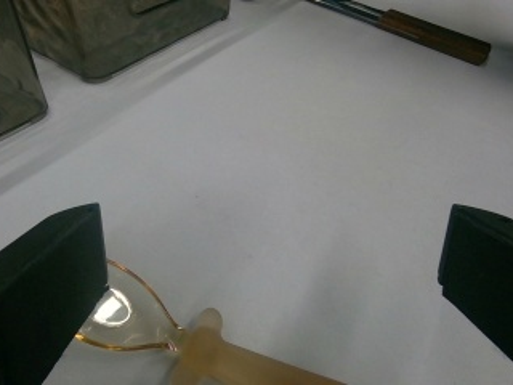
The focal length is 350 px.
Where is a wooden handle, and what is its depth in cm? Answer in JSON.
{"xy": [424, 32], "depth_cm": 31.0}
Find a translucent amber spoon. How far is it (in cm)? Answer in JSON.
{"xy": [130, 324], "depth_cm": 12.7}
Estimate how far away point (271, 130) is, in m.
0.21
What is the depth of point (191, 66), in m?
0.24
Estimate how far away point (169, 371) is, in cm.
11.9
